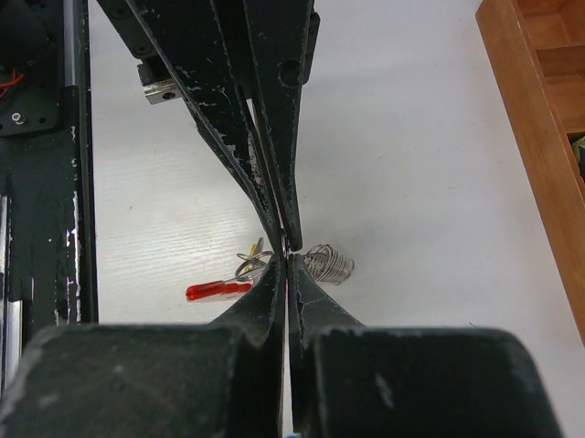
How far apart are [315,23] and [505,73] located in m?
0.29

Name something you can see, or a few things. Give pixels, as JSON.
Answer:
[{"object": "keyring", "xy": [329, 263]}]

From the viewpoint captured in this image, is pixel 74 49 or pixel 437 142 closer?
pixel 437 142

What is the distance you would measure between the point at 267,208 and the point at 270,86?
0.162 ft

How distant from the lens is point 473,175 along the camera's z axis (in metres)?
0.33

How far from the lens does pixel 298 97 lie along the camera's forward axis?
0.12 meters

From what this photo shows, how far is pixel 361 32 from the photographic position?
0.37 meters

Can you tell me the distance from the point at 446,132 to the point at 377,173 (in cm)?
8.2

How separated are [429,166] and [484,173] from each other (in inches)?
2.05

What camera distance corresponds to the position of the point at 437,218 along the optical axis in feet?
1.04

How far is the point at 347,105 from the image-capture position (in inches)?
13.74

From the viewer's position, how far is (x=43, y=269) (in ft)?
1.00

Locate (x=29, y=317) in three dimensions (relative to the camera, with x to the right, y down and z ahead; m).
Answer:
(-0.218, 0.081, 0.293)

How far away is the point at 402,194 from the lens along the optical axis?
1.062ft

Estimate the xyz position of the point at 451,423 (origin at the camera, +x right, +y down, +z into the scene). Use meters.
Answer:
(0.013, 0.016, 0.028)

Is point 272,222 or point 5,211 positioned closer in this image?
point 272,222

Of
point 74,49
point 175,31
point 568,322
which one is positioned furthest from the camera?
point 74,49

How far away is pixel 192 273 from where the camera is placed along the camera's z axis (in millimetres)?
304
